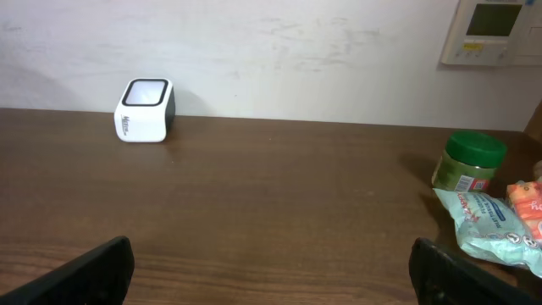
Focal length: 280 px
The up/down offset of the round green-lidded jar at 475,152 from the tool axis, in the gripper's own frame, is 7.4cm down.
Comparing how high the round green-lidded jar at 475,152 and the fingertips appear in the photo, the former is higher.
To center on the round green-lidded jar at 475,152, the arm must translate right.
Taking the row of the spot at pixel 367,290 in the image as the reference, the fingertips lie above it.
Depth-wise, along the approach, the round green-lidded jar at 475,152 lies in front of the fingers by 24.8cm.
